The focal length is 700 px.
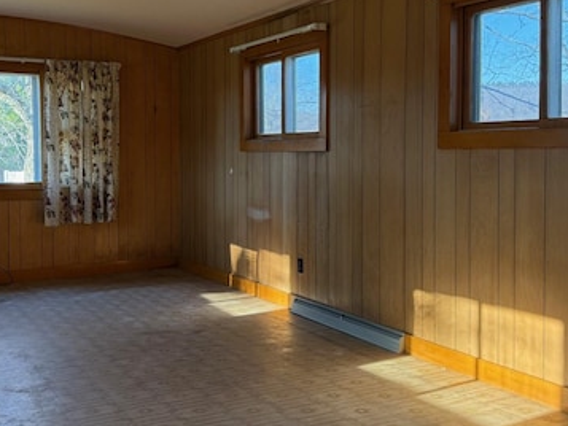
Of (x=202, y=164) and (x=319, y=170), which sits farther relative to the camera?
(x=202, y=164)

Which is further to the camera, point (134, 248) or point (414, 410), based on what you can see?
point (134, 248)

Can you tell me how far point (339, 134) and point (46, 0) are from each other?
8.88 ft

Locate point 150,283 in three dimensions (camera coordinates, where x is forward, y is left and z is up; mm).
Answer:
(6452, 1248, -657)

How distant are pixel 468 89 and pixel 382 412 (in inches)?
71.3

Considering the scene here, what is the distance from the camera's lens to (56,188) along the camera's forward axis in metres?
6.48

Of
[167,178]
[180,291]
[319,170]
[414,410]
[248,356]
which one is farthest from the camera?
[167,178]

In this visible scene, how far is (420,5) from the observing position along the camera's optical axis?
409 cm

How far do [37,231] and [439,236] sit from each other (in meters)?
4.09

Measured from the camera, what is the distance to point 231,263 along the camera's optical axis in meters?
6.38

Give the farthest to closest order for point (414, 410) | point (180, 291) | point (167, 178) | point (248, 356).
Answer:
point (167, 178), point (180, 291), point (248, 356), point (414, 410)

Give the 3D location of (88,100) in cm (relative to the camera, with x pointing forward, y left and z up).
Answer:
(661, 191, 109)

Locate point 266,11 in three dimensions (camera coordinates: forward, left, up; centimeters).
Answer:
(545, 14, 159)

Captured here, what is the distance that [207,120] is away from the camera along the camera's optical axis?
671cm

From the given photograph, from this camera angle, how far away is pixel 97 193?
6718 mm

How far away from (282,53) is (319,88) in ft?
2.05

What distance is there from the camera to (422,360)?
13.8 ft

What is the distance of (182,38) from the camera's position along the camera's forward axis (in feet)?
22.2

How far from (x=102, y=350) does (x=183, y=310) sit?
3.80 feet

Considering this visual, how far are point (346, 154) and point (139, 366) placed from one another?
1964 millimetres

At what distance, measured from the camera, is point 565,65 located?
11.3ft

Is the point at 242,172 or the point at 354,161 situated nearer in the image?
the point at 354,161

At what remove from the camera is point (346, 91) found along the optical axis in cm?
477
